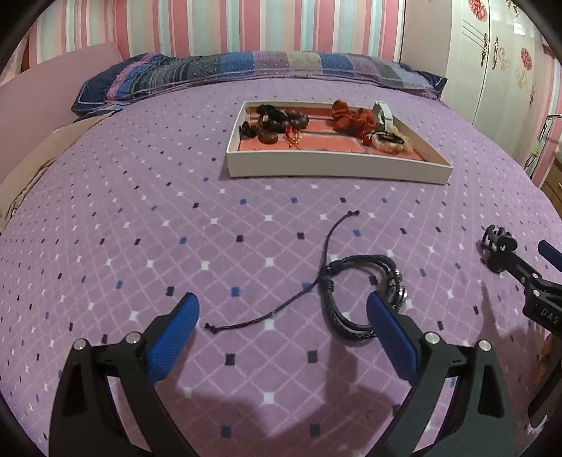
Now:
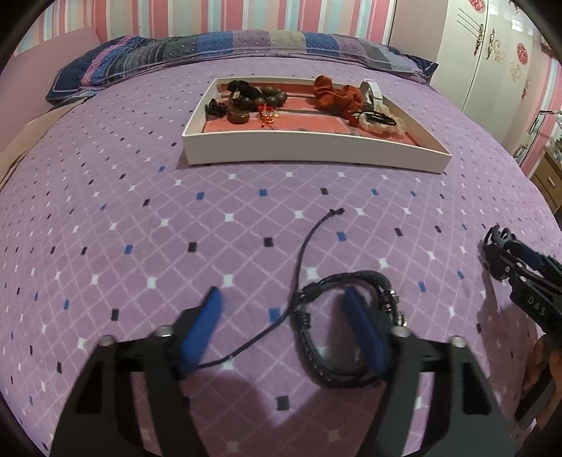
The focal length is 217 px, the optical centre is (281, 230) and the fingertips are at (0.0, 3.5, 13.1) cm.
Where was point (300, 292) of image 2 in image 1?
[327, 266]
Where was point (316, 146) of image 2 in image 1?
[335, 163]
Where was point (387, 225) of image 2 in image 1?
[394, 226]
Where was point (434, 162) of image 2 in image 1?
[438, 174]
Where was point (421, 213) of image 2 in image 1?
[423, 217]
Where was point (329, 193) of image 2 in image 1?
[347, 201]
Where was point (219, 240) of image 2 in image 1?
[261, 234]
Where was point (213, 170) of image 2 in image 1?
[251, 182]
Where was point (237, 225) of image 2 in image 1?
[275, 223]
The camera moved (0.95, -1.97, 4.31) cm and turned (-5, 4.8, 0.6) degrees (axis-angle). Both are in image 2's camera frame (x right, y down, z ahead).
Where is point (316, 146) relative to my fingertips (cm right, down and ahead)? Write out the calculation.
Same point in image 1: (335, 163)
Lens distortion: small
Without the rotation = (335, 163) rotated by (5, -4.8, -0.6) degrees = (317, 143)
Parallax in y = 143 − 146 = -3 px, too small to triangulate
Estimated depth ≈ 19.8 cm
Right of the camera ≈ 3.4 cm
Down from the camera ≈ -8.2 cm
From the fingertips = (right, down, depth) − fingertips = (3.4, -8.2, 19.8) − (0.0, 3.5, 13.1) = (3.4, -11.7, 6.7) cm
Is that point where the fingertips would close? no
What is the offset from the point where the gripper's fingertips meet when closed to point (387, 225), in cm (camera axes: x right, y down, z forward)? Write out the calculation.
Same point in image 1: (394, 226)
Lens distortion: noticeable, but triangulation still works here
Without the rotation = (394, 226) rotated by (5, -4.8, -0.6) degrees = (372, 206)
Parallax in y = 206 − 225 = -19 px
Pixels from centre = 206 − 230 = -24 px
Depth = (focal length × move down − pixels from centre × move ahead) ÷ parallax = (217 × (-1.97) − (-24) × 4.31) ÷ (-19) = (-427.49 − (-103.44)) ÷ (-19) = -324.05 ÷ (-19) = 17.1 cm
Right of the camera ≈ 9.1 cm
Down from the camera ≈ -0.4 cm
From the fingertips = (right, down, depth) − fingertips = (9.1, -0.4, 17.1) − (0.0, 3.5, 13.1) = (9.1, -3.9, 4.0) cm
Is that point where the fingertips would close? no
